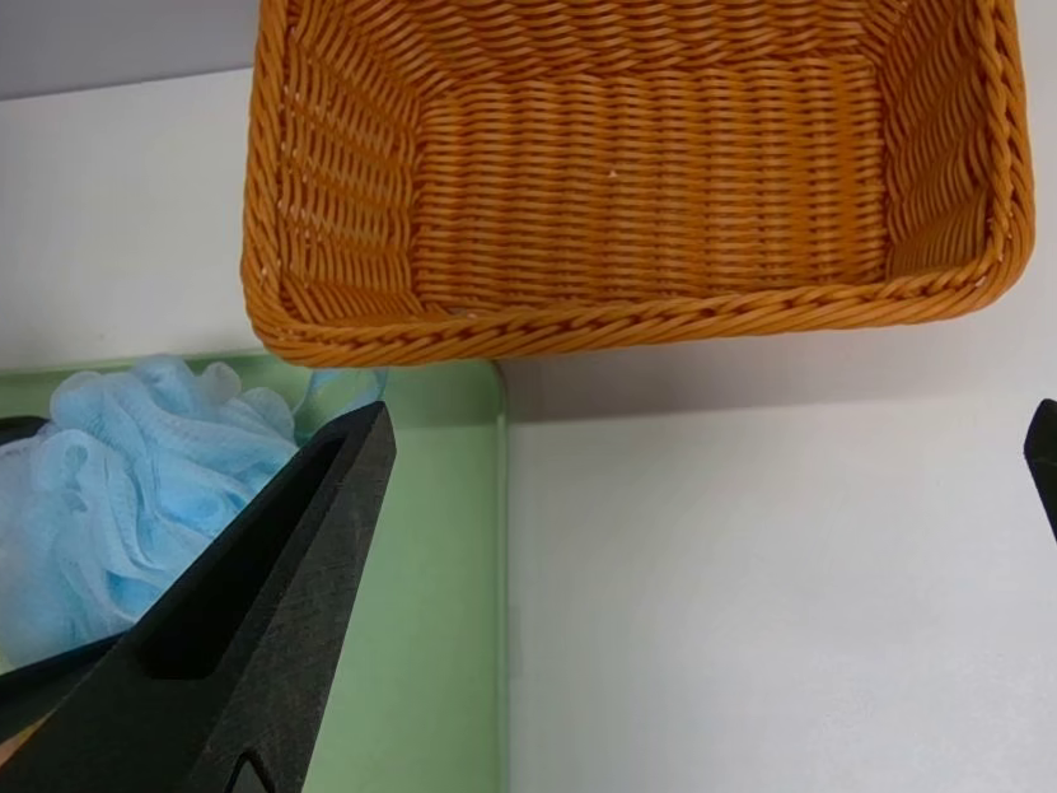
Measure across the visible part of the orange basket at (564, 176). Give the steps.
Real size ≈ 29.6 cm
Edge pixels: (247, 182), (1030, 182)
Apparent size = 1030 − 247 = 783 px
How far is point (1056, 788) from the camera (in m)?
0.329
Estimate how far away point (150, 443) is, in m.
0.309
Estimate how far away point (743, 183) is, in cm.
38.6
